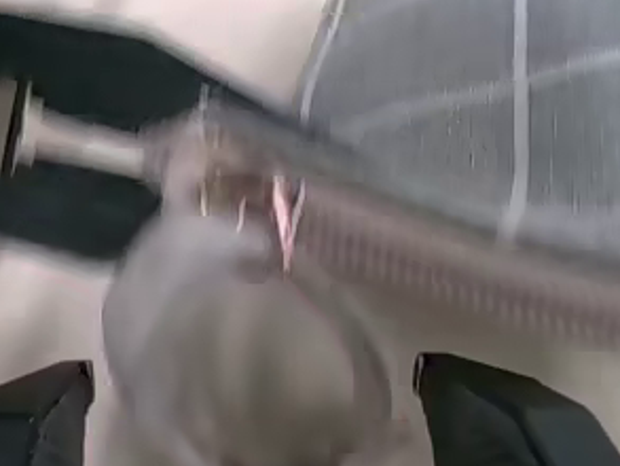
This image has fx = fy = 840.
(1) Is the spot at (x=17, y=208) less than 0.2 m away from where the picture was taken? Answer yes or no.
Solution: yes
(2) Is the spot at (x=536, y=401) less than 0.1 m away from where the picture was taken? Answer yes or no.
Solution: yes
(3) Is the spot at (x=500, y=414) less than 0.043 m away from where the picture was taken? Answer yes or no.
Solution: no
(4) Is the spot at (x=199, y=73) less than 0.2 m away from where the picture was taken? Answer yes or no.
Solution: yes
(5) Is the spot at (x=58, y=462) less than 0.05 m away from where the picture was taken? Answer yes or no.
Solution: no
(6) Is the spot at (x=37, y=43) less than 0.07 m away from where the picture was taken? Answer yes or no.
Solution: no
